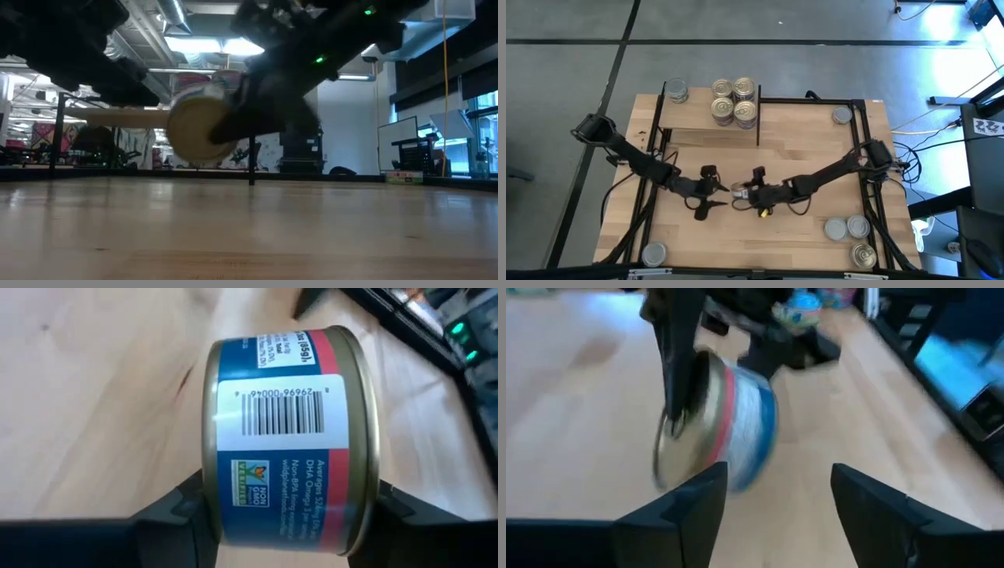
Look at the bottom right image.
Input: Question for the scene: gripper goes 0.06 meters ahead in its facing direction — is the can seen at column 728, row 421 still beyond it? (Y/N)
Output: N
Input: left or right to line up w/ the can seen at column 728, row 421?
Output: Left
